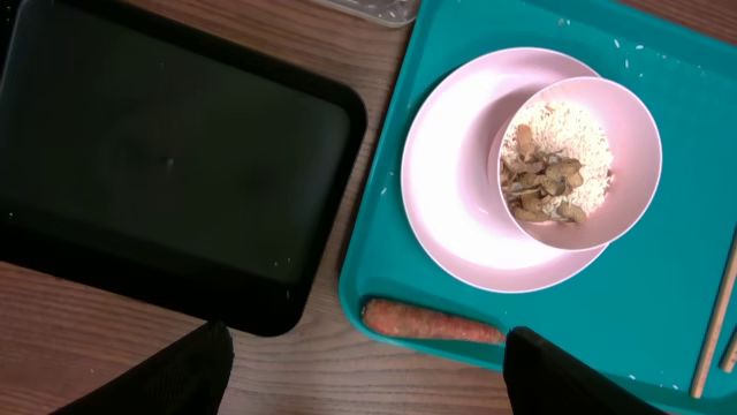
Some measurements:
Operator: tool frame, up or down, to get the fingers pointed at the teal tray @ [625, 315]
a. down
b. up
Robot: a
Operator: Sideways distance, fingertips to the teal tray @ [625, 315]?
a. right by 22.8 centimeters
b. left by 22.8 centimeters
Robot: a
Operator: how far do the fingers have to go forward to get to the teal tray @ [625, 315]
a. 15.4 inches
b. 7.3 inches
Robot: b
